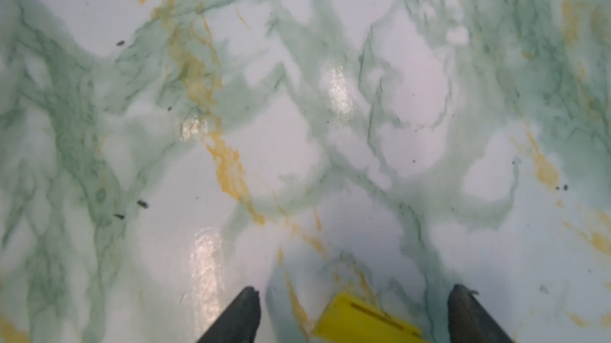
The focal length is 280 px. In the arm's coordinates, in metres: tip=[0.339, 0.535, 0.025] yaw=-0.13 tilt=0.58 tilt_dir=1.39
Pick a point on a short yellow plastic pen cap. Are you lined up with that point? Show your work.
Short yellow plastic pen cap: at (377, 335)
Spot straight below the gripper: (346, 298)
Offset right in the picture ≈ 0.009 m
Offset up in the picture ≈ -0.011 m
Picture right, in the arm's axes = (cos(yaw), sin(yaw)) = (cos(-0.13), sin(-0.13)) = (0.992, -0.130)
Picture up, in the arm's axes = (-sin(yaw), cos(yaw)) = (0.130, 0.992)
Move = offset right * picture right + offset up * picture up = 0.009 * (0.992, -0.130) + (-0.011) * (0.130, 0.992) = (0.007, -0.012) m
Target = tip + move = (0.339, 0.535) + (0.007, -0.012) = (0.346, 0.523) m
Distance to move = sqrt(0.007^2 + (-0.012)^2) = 0.014 m
Lined up (within 0.02 m)? 0.014 < 0.02, so yes
